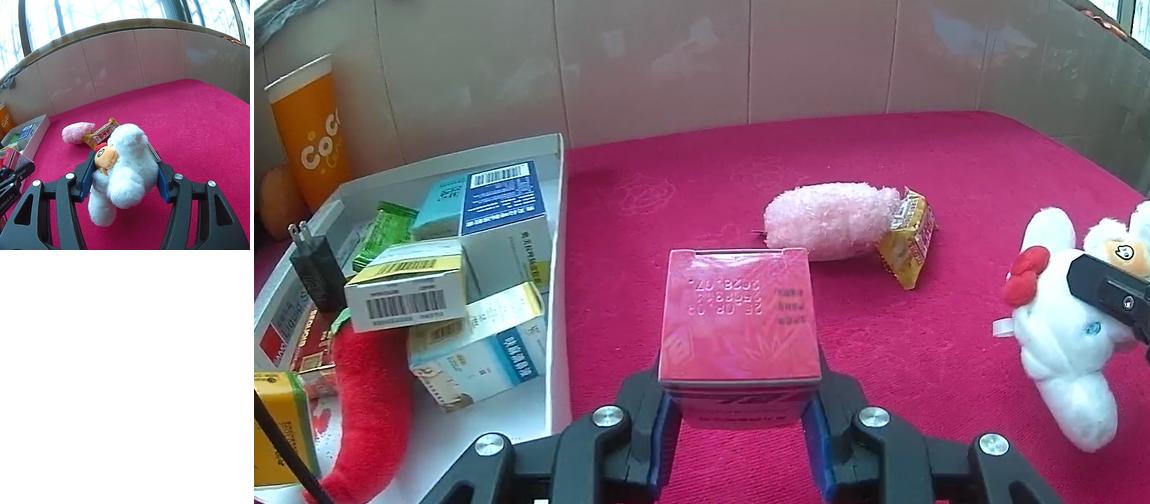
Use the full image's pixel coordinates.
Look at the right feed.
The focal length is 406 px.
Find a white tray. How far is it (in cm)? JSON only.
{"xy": [557, 250], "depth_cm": 19.1}
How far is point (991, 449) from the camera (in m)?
0.06
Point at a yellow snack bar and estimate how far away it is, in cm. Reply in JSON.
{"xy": [909, 237], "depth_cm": 21.6}
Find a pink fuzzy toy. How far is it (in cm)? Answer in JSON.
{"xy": [828, 220], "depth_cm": 20.8}
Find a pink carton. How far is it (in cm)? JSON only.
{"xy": [740, 322], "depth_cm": 8.2}
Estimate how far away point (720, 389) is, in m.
0.08
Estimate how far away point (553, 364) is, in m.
0.13
